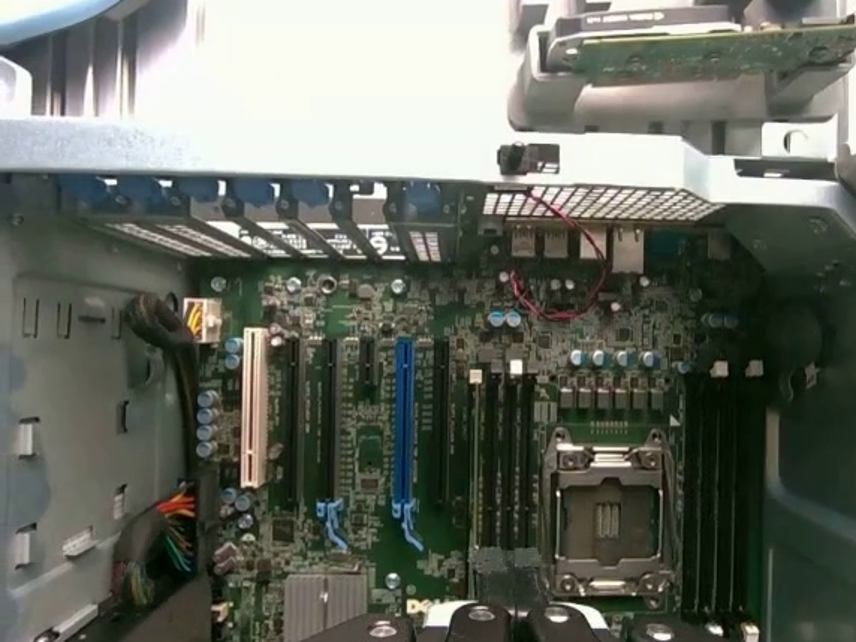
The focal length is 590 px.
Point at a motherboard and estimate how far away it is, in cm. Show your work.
Position in the image: (407, 431)
Opposite edges: (219, 466), (712, 423)
Span in pixels = sqrt((712 - 219)^2 + (466 - 423)^2) = 495 px
Physical span ≈ 28.2 cm
Distance from the camera = focal length * physical span / span in pixels = 590 * 28.2 / 495 = 33.6 cm
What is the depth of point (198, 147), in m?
0.182
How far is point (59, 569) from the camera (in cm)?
22.7
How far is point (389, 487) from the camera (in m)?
0.335
